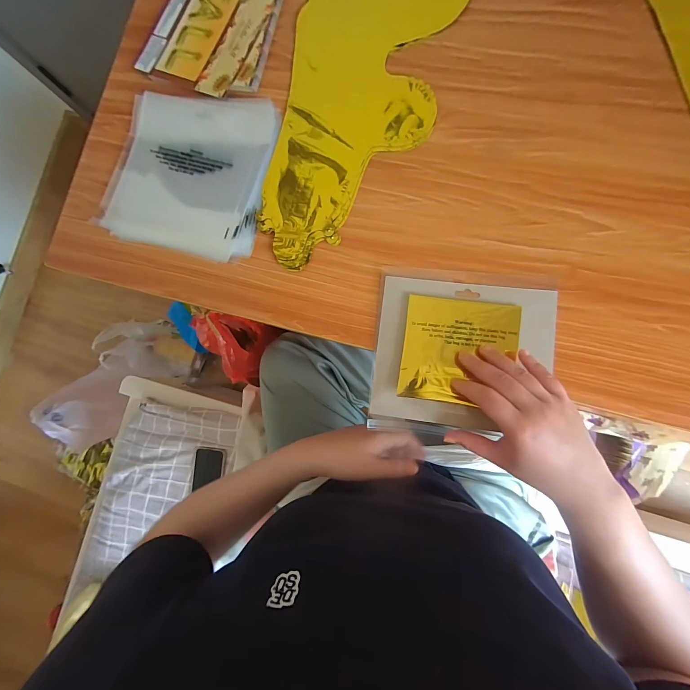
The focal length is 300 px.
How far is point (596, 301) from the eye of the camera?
33.4cm

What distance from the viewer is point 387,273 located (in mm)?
365

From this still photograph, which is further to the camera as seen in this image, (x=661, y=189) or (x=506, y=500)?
(x=506, y=500)

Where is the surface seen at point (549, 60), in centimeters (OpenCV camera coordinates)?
(24.9, -34.7, 36.8)

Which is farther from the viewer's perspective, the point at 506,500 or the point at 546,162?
the point at 506,500

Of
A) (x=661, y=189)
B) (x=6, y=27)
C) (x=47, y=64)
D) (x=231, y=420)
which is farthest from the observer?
(x=47, y=64)

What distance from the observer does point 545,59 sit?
36.9 cm

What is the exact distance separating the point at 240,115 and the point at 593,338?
51.3 cm

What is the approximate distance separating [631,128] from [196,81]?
0.546m

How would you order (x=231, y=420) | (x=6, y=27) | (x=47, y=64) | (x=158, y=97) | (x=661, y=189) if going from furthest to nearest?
(x=47, y=64)
(x=6, y=27)
(x=231, y=420)
(x=158, y=97)
(x=661, y=189)

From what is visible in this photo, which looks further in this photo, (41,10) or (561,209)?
(41,10)

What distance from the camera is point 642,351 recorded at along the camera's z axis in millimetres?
319

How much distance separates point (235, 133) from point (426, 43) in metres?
0.270

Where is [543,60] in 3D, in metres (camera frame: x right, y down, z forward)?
(0.242, -0.347, 0.369)

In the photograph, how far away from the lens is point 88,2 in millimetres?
1008

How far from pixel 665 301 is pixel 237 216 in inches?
19.80

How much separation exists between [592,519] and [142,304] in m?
1.679

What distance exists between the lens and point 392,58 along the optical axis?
39.4 centimetres

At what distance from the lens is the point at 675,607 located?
26.7cm

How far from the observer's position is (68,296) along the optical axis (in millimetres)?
1280

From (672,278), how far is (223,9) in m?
0.668

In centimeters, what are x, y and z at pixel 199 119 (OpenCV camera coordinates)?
(-19.7, -30.3, 41.0)

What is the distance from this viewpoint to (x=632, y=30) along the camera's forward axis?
353 millimetres
